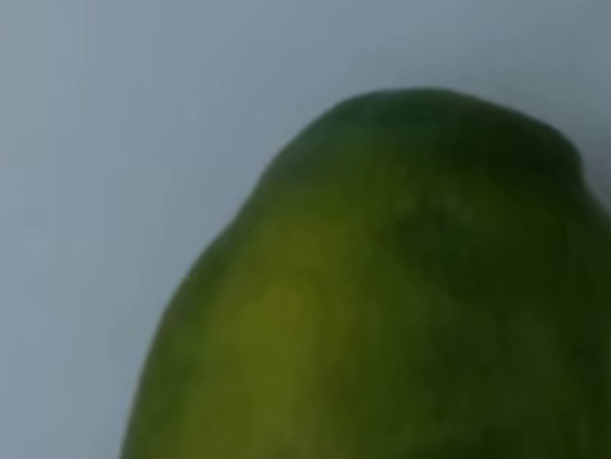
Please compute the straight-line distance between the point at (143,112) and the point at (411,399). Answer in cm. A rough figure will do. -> Estimated: 9 cm.
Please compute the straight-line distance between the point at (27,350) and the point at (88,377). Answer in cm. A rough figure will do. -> Estimated: 1 cm.
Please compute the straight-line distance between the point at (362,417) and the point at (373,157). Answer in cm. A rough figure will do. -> Estimated: 3 cm.
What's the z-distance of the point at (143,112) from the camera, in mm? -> Estimated at 194 mm.
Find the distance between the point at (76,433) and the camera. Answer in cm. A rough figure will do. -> Estimated at 19 cm.
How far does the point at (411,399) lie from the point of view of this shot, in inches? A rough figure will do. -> I'd say 5 in.
